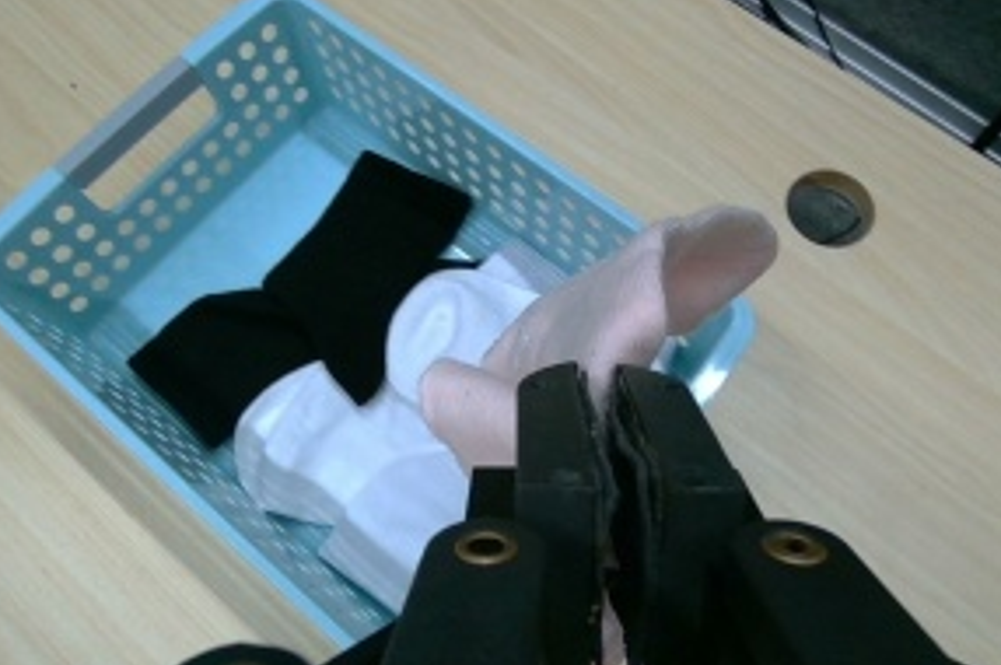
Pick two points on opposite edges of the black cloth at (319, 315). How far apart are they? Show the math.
Physical size ≈ 18.6 cm
Endpoints: (192, 426), (462, 192)
Apparent size = √((462 − 192)² + (426 − 192)²) = 357 px
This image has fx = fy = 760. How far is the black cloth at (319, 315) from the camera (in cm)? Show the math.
Distance = focal length × physical size ÷ apparent size = 760 × 18.6 ÷ 357 = 39.6 cm
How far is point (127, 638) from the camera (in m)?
0.363
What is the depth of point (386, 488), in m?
0.361
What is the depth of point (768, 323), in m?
0.405
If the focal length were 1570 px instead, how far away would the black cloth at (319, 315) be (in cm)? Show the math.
Distance = focal length × physical size ÷ apparent size = 1570 × 18.6 ÷ 357 = 81.8 cm
